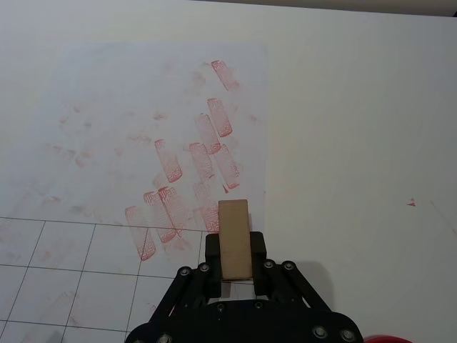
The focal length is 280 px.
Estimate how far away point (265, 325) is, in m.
0.104
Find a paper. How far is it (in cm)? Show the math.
Position in the image: (148, 133)
Opposite edges: (24, 140), (265, 143)
Apparent size = sqrt((265 - 24)^2 + (143 - 140)^2) = 241 px
Physical size ≈ 17.3 cm
Depth = focal length * physical size / apparent size = 280 * 17.3 / 241 = 20.1 cm
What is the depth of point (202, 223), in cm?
17.5
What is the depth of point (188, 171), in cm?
18.7
